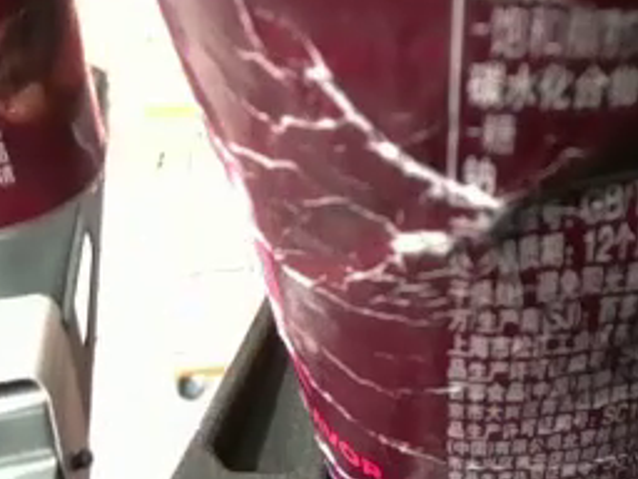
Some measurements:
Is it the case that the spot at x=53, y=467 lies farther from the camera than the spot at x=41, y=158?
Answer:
Yes
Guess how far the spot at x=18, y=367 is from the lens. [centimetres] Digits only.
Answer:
41.0
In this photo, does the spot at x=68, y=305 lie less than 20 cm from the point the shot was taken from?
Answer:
No
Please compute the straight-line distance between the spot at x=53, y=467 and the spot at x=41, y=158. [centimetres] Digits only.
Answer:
22.7
